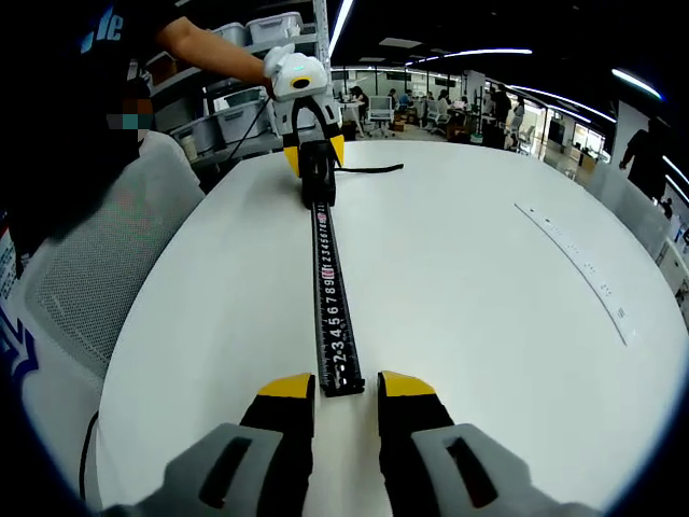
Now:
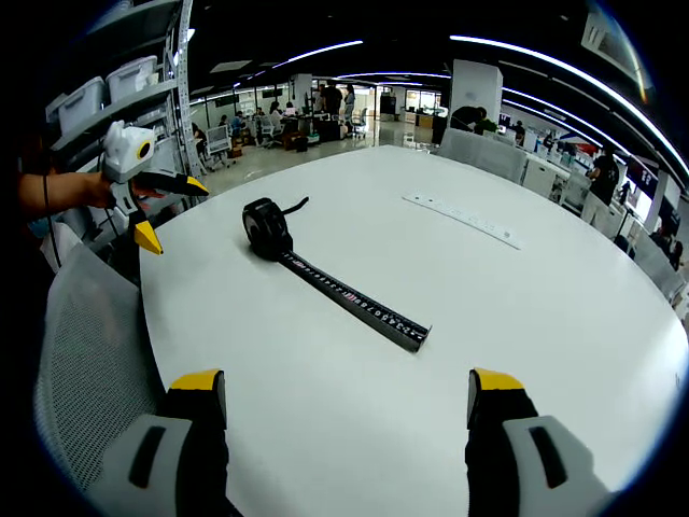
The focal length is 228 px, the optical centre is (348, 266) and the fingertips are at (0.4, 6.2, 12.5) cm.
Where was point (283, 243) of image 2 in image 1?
[321, 192]
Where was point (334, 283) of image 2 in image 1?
[330, 251]
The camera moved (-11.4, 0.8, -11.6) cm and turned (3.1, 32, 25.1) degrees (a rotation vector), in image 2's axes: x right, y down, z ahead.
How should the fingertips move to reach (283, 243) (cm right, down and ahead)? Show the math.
In image 1: (321, 192)
Lens distortion: small
Without the rotation = (321, 192) rotated by (-3.1, -32, -25.1) degrees = (132, 242)
Shift in x = 132 − 283 = -151 px
Pixels from centre = 132 − 348 = -216 px
Depth = (focal length × move right − pixels from centre × move ahead) / shift = (228 × (-11.4) − (-216) × (-11.6)) / (-151) = (-2599.2 − 2505.6) / (-151) = -5104.8 / (-151) = 33.8 cm
Right of the camera ≈ -9.9 cm
Down from the camera ≈ -3.4 cm
Offset = (right, down, depth) − fingertips = (-9.9, -3.4, 33.8) − (0.4, 6.2, 12.5) = (-10.3, -9.6, 21.3) cm
Between the fingers? no
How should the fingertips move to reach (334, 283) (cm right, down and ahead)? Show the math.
In image 1: (330, 251)
Lens distortion: small
Without the rotation = (330, 251) rotated by (-3.1, -32, -25.1) degrees = (181, 305)
Shift in x = 181 − 334 = -153 px
Pixels from centre = 181 − 348 = -167 px
Depth = (focal length × move right − pixels from centre × move ahead) / shift = (228 × (-11.4) − (-167) × (-11.6)) / (-153) = (-2599.2 − 1937.2) / (-153) = -4536.4 / (-153) = 29.6 cm
Right of the camera = (x − centre x) × depth / focal length = (334 − 348) × 29.6 / 228 = -1.8 cm
Down from the camera = (y − centre y) × depth / focal length = (283 − 266) × 29.6 / 228 = 2.2 cm
Offset = (right, down, depth) − fingertips = (-1.8, 2.2, 29.6) − (0.4, 6.2, 12.5) = (-2.2, -4.0, 17.1) cm
Between the fingers? no
